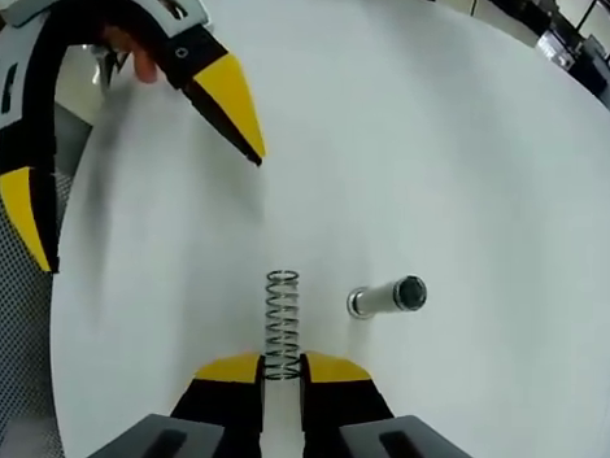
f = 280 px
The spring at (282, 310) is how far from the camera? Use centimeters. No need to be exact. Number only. 13
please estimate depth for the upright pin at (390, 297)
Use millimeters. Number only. 85
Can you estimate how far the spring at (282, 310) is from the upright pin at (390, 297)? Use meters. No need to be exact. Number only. 0.06
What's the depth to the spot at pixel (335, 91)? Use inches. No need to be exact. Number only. 7
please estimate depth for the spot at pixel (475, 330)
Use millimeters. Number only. 135
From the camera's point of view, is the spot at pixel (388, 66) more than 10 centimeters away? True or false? true
